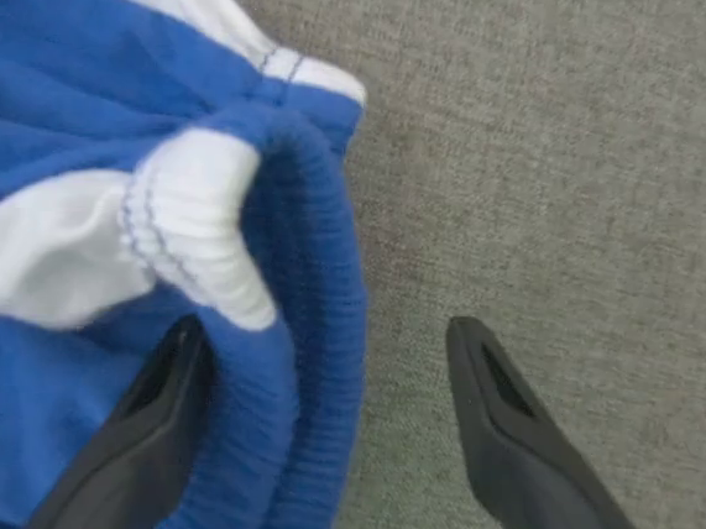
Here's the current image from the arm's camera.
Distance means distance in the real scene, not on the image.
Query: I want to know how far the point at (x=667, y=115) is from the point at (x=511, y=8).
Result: 1.7 in.
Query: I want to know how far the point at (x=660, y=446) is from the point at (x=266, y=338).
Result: 3.9 in.
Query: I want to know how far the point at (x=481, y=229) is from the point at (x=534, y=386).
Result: 1.4 in.
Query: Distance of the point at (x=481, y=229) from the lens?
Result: 5.1 in.
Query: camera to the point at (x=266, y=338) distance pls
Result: 3.4 in.
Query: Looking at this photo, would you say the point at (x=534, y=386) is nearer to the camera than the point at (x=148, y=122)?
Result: No.
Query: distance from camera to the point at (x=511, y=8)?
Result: 5.1 in.
